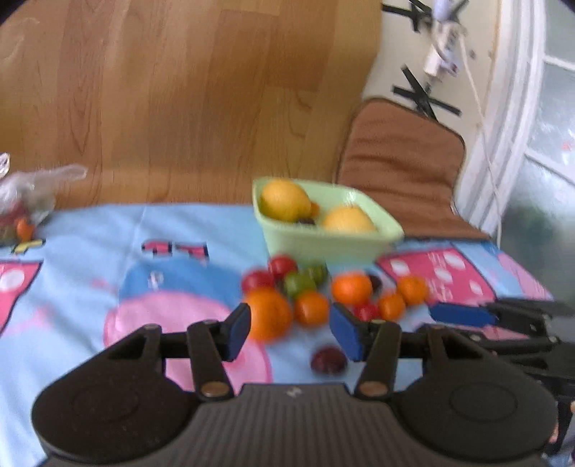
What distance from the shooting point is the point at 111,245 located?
0.845 feet

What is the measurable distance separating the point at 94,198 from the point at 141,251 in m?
0.189

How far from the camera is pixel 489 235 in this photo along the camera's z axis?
48.3cm

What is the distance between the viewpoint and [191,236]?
30.9 centimetres

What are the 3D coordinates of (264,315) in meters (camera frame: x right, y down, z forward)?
(-0.021, 0.048, 0.185)

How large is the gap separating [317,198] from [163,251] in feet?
0.794

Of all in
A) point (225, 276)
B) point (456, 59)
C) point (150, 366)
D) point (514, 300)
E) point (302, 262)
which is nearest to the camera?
point (150, 366)

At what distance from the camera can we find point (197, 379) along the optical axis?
64mm

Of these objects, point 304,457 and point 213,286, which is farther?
point 213,286

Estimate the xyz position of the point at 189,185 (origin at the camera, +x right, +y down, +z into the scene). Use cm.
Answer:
(-17.5, -10.2, 41.4)

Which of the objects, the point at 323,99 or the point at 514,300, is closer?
the point at 514,300

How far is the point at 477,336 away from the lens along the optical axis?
5.55 inches

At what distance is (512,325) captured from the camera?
0.530ft

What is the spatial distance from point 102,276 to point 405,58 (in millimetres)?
603

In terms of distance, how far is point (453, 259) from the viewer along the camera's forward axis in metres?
0.377

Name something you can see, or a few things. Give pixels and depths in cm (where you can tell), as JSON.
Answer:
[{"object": "brown cushion", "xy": [402, 168], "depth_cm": 52.2}, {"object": "pale green bowl", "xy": [323, 247], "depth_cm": 27.7}, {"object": "wooden board", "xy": [179, 89], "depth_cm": 32.5}, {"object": "clear plastic bag", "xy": [25, 200]}, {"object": "lone dark plum", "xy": [328, 360], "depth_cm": 17.5}, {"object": "small orange", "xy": [314, 208]}]

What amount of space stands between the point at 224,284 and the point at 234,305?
0.029 metres

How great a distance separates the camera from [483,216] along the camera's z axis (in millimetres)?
605
